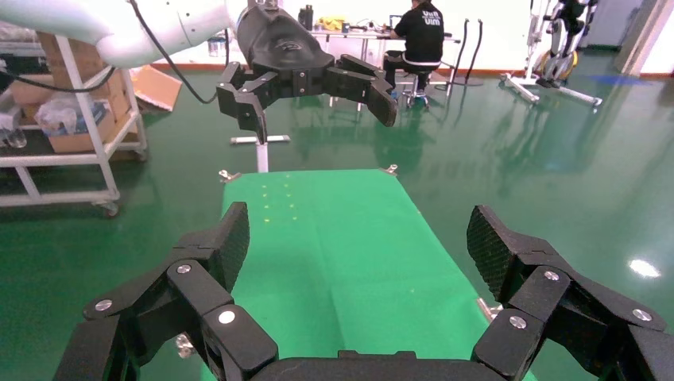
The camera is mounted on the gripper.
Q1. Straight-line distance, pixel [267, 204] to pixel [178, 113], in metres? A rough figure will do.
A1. 2.4 metres

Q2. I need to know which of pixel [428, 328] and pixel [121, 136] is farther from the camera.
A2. Pixel [121, 136]

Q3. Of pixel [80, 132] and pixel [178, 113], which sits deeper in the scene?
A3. Pixel [178, 113]

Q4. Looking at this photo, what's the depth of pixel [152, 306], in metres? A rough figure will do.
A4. 0.1 metres

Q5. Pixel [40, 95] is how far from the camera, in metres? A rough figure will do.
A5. 1.8 metres

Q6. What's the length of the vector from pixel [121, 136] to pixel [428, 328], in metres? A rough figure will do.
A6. 1.9 metres

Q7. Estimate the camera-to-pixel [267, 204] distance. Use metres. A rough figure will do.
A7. 1.0 metres

